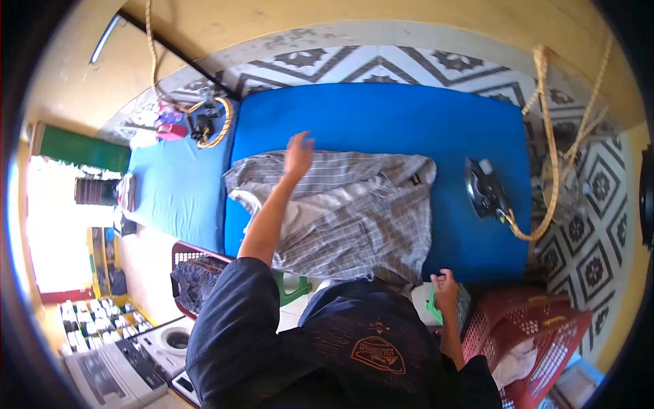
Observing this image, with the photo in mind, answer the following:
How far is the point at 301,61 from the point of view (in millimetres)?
577

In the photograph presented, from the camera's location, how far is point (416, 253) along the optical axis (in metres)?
0.586

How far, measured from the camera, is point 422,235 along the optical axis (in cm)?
59.6

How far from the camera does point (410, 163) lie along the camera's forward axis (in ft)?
2.010

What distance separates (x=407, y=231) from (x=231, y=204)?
64.1 cm

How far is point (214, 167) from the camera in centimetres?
78.3

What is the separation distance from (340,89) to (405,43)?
35.0 centimetres

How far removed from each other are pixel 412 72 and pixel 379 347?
2.406ft

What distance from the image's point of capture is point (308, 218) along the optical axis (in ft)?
2.270

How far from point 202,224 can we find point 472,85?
121.1 centimetres

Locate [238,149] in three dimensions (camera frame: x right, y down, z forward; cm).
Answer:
(-40.2, -19.9, 78.4)

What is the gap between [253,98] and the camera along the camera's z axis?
782mm

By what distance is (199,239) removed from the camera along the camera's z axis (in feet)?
2.540

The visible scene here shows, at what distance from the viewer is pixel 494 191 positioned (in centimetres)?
52.7

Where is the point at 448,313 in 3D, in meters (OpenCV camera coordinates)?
(0.291, 0.299, 0.425)

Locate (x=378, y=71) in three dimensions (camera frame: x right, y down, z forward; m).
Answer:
(0.144, -0.428, 0.610)
